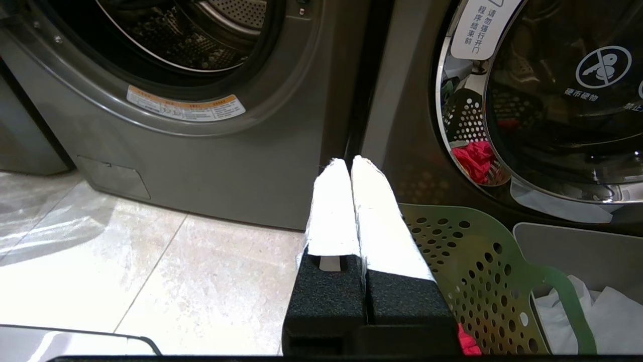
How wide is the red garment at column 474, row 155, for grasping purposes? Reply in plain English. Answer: Maybe 1.9 inches.
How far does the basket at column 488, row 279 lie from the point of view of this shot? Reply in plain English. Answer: Maybe 22.1 inches.
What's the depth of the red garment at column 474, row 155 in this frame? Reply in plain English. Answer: Looks like 20.1 inches.
